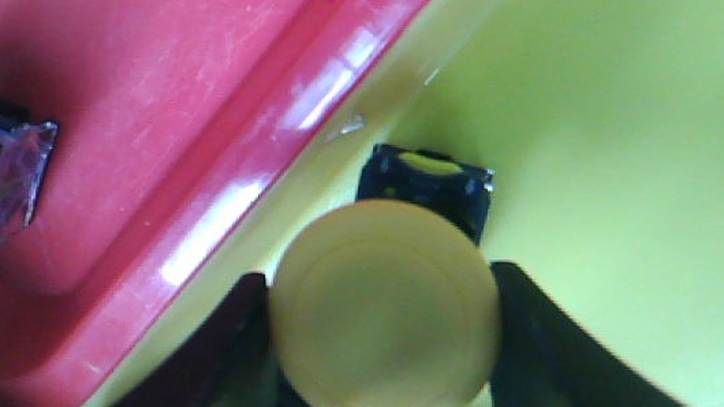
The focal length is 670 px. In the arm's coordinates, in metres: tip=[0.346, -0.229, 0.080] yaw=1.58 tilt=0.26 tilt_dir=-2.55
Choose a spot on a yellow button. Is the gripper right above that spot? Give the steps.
Yellow button: at (384, 294)
Where the gripper would land: (385, 321)
Gap right in the picture ~ 0.002 m
Gap up in the picture ~ 0.010 m
Picture right, in the arm's axes = (cos(yaw), sin(yaw)) = (cos(1.58), sin(1.58)) = (-0.009, 1.000)
Picture up, in the arm's axes = (-sin(yaw), cos(yaw)) = (-1.000, -0.009)
Move = gap right * picture right + gap up * picture up = 0.002 * (-0.009, 1.000) + 0.010 * (-1.000, -0.009) = (-0.010, 0.002) m
New position = tip + move = (0.346, -0.229) + (-0.010, 0.002) = (0.336, -0.227) m
Distance to move = sqrt((-0.010)**2 + 0.002**2) = 0.010 m
Lined up (within 0.02 m)? 0.010 < 0.02, so yes
